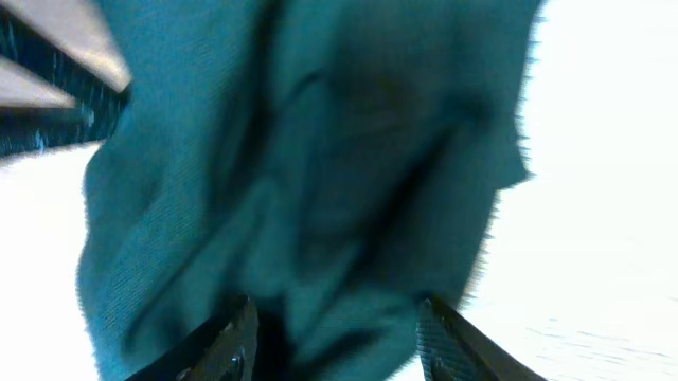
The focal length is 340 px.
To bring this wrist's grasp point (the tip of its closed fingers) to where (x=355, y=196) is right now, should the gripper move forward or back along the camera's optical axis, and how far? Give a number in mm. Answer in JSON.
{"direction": "forward", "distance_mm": 63}

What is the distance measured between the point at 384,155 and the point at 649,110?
0.116 metres

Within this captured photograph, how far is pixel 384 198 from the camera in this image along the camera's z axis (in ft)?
0.516

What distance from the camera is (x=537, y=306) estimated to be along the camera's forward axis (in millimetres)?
174

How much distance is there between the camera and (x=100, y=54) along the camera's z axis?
17.2cm

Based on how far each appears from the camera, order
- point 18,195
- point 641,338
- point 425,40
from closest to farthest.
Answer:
point 425,40 < point 641,338 < point 18,195

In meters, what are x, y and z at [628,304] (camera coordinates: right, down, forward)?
(0.144, 0.057, 0.167)

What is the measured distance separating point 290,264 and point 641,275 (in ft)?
0.551

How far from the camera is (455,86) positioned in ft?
0.495

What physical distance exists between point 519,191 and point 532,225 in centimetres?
1.9

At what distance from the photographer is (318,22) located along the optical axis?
0.151 m

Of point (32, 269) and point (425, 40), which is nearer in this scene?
point (425, 40)

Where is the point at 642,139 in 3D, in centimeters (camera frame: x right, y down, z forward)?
(13.5, -2.2, 15.0)

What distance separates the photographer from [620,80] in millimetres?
146

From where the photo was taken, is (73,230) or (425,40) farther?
(73,230)

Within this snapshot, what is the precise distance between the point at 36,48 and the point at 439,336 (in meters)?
0.131

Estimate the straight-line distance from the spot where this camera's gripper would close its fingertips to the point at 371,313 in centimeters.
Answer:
6.7

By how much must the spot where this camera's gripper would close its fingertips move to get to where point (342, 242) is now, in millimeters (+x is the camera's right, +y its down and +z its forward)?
(3, -10, 63)

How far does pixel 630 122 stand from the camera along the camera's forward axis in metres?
0.149

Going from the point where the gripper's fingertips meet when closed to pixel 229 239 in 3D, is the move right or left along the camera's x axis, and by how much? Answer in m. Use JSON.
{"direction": "left", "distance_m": 0.050}

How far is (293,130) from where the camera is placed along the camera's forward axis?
0.162 meters

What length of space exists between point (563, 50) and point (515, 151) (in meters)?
0.046

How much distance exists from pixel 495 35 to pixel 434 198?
2.93 inches

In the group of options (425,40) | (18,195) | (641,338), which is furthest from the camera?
(18,195)

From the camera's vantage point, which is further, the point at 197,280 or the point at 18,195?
the point at 18,195

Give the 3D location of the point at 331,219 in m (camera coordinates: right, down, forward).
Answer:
(-0.002, 0.014, 0.158)

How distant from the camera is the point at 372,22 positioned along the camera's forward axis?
0.148 m
